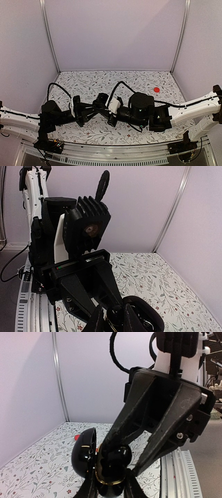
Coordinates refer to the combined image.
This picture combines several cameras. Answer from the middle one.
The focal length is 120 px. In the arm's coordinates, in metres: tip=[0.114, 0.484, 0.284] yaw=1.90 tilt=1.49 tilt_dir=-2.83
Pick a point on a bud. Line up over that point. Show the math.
Bud: pixel (116, 316)
Spot straight below the gripper: (110, 312)
Offset right in the image ≈ 0.005 m
Offset up in the image ≈ -0.005 m
Image right, in the arm's axes = (cos(yaw), sin(yaw)) = (cos(1.90), sin(1.90)) = (-0.323, 0.946)
Image up, in the arm's axes = (-sin(yaw), cos(yaw)) = (-0.946, -0.323)
Move = offset right × image right + offset up × image up = 0.005 × (-0.323, 0.946) + (-0.005) × (-0.946, -0.323) = (0.003, 0.006) m
New position = tip + move = (0.114, 0.484) + (0.003, 0.006) = (0.117, 0.490) m
Distance to move = √(0.003² + 0.006²) = 0.007 m
Lined up already (within 0.02 m)? 0.007 < 0.02, so yes
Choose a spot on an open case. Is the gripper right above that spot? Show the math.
Open case: pixel (147, 318)
Spot straight below the gripper: (110, 312)
Offset right in the image ≈ 0.032 m
Offset up in the image ≈ -0.009 m
Image right, in the arm's axes = (cos(yaw), sin(yaw)) = (cos(1.90), sin(1.90)) = (-0.323, 0.946)
Image up, in the arm's axes = (-sin(yaw), cos(yaw)) = (-0.946, -0.323)
Move = offset right × image right + offset up × image up = 0.032 × (-0.323, 0.946) + (-0.009) × (-0.946, -0.323) = (-0.002, 0.033) m
New position = tip + move = (0.114, 0.484) + (-0.002, 0.033) = (0.112, 0.517) m
Distance to move = √((-0.002)² + 0.033²) = 0.033 m
Lined up (within 0.02 m)? 0.033 ≥ 0.02, so no
